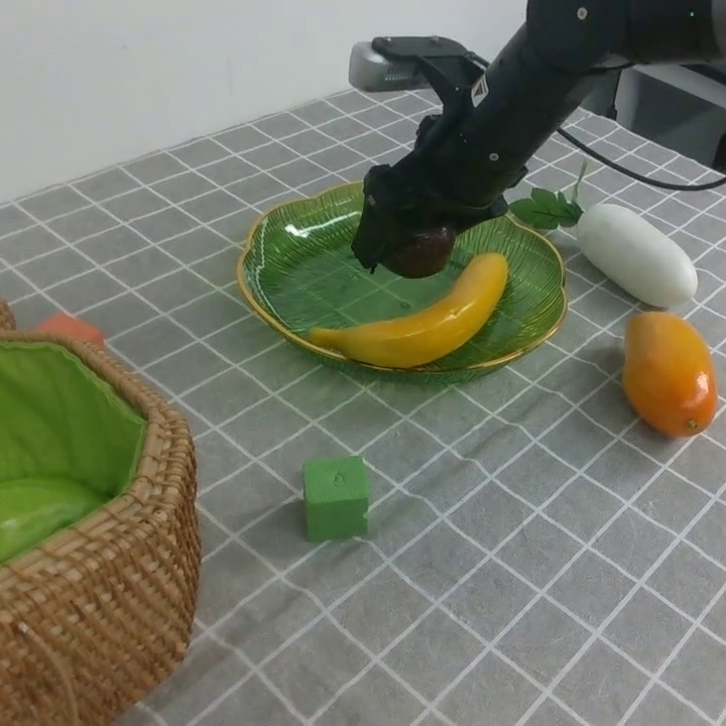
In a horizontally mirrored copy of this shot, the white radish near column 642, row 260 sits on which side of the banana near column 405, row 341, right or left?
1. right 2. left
2.
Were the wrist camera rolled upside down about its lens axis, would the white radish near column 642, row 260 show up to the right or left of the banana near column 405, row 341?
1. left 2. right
1.
